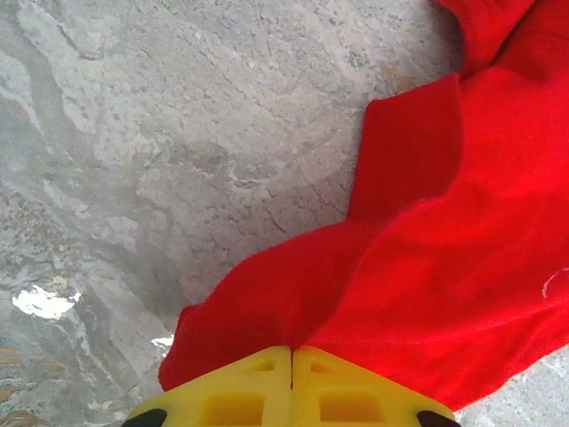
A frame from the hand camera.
[INFO] nearer of the spot at pixel (5,335) and the spot at pixel (431,75): the spot at pixel (5,335)
[INFO] measured distance the spot at pixel (99,349) to the spot at pixel (330,60): 4.9 in
[INFO] depth reading for the spot at pixel (556,75): 5.3 in
[INFO] estimated 3D distance, the spot at pixel (556,75) to the spot at pixel (431,75): 1.6 in
[INFO] the spot at pixel (161,202) depth from viewpoint: 5.1 in
